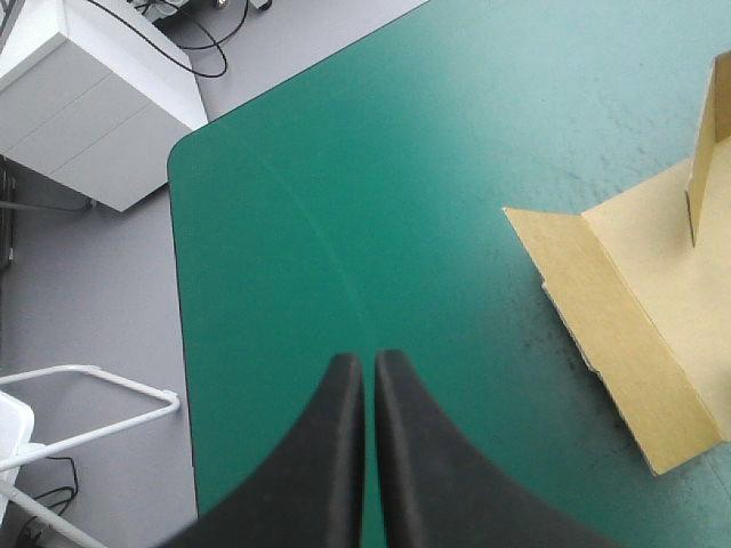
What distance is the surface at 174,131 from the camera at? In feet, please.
5.7 feet.
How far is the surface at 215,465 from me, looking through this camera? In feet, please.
1.7 feet.
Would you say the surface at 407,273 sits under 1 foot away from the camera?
No.
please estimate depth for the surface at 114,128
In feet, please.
5.4 feet.
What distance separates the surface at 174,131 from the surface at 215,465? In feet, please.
4.7 feet.
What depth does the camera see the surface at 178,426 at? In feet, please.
5.0 feet.
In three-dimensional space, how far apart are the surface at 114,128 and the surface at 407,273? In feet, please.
4.7 feet.
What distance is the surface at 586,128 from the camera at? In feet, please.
1.5 feet.
